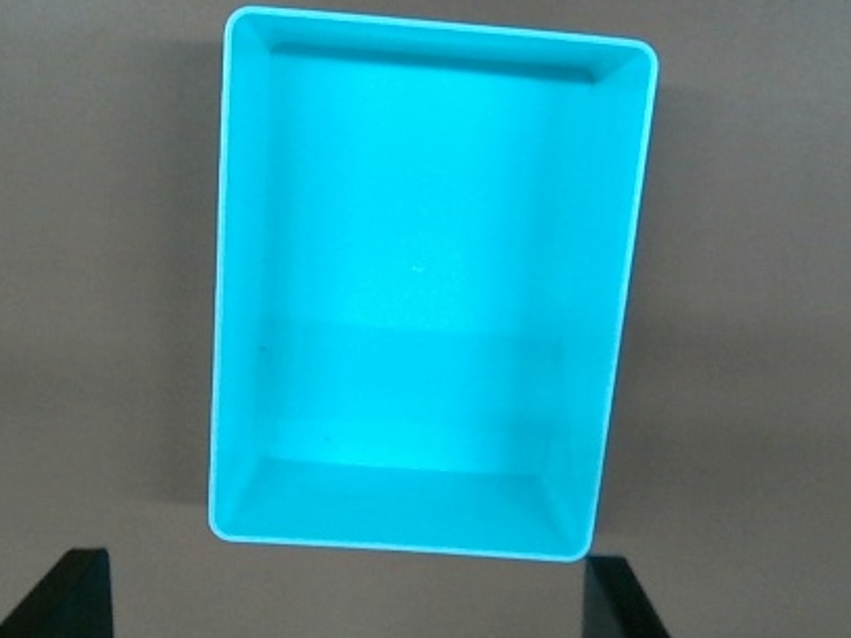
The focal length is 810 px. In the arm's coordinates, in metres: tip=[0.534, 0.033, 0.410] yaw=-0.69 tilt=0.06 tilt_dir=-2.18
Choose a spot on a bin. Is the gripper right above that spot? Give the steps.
Bin: pixel (432, 280)
Where the gripper would land: (383, 259)
Gap right in the image: about 0.035 m
Gap up in the image: about -0.015 m
Image right, in the arm's axes = (cos(yaw), sin(yaw)) = (cos(-0.69), sin(-0.69)) = (0.771, -0.637)
Image up, in the arm's axes = (-sin(yaw), cos(yaw)) = (0.637, 0.771)
Move = gap right * image right + gap up * image up = 0.035 * (0.771, -0.637) + (-0.015) * (0.637, 0.771) = (0.017, -0.034) m
New position = tip + move = (0.534, 0.033) + (0.017, -0.034) = (0.551, -0.001) m
Length of the move = sqrt(0.017^2 + (-0.034)^2) = 0.038 m
Lined up (within 0.02 m)? 0.038 >= 0.02, so no
